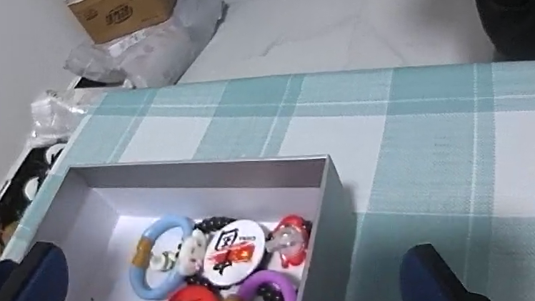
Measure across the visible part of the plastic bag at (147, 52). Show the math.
True span: about 42.3 cm
Opposite edges: (95, 81), (223, 12)
Apparent span = sqrt((223 - 95)^2 + (81 - 12)^2) = 145 px
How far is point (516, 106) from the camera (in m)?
0.24
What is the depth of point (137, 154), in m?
0.36
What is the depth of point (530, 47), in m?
0.36
